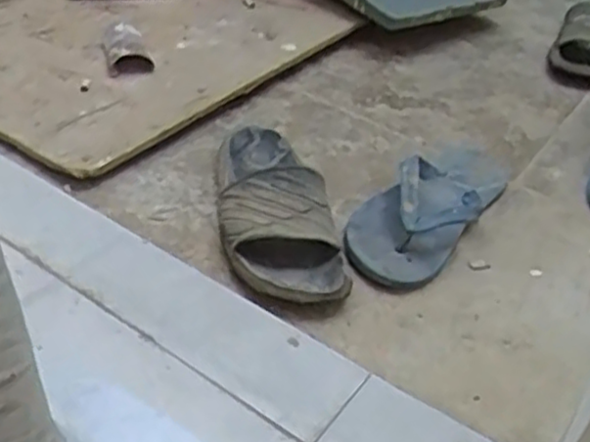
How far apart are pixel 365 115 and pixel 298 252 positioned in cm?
31.8

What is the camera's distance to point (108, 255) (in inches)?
24.94

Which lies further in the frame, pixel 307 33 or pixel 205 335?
pixel 307 33

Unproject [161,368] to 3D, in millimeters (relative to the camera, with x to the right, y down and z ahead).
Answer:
(-99, 109, 545)

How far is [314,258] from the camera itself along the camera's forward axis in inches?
27.46

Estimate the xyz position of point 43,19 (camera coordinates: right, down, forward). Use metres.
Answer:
(-0.353, -0.284, 1.030)

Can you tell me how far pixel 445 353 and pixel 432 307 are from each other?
0.05 meters

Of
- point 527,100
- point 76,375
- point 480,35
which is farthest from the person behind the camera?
point 480,35

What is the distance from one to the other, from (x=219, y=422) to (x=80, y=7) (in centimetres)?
75.3

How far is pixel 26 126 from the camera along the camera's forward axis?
826mm

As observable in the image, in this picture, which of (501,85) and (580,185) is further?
(501,85)

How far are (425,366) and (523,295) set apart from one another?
153mm

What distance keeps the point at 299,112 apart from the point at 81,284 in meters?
0.44

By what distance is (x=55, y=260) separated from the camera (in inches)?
24.21

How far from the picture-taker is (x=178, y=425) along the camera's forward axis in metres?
0.51

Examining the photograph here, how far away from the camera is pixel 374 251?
0.72 meters

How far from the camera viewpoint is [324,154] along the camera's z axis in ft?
2.92

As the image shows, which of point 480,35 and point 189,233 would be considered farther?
point 480,35

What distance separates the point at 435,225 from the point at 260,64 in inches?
15.46

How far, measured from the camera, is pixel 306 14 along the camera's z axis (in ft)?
3.74

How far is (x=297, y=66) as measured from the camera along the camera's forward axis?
3.300 ft

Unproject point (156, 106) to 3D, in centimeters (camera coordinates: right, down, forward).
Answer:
(-16.6, -13.8, 88.1)

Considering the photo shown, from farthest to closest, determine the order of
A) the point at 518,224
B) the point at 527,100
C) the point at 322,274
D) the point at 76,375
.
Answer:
the point at 527,100 → the point at 518,224 → the point at 322,274 → the point at 76,375
